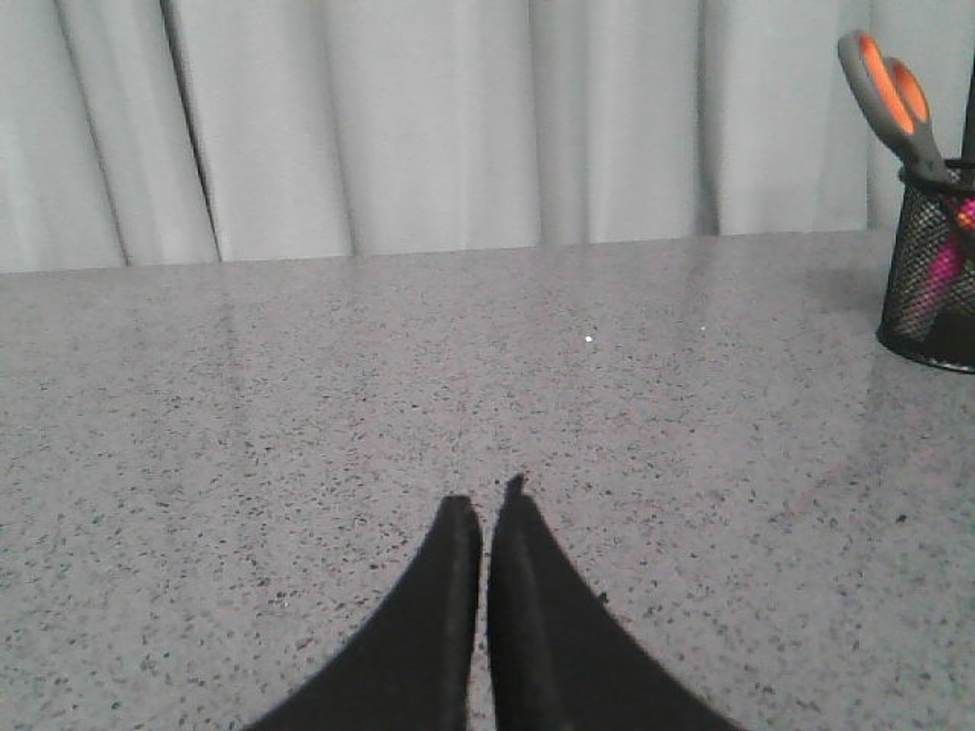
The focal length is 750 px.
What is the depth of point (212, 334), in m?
0.471
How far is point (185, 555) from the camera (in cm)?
27.5
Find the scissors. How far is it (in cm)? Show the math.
Location: (891, 99)
Edges: (855, 31), (935, 180)
Size in the image = √((935 - 855)² + (180 - 31)²) = 169 px
True size ≈ 9.0 cm
Distance from the camera = focal length · true size / size in the image = 750 · 9.0 / 169 = 39.9 cm
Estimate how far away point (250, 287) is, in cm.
54.9
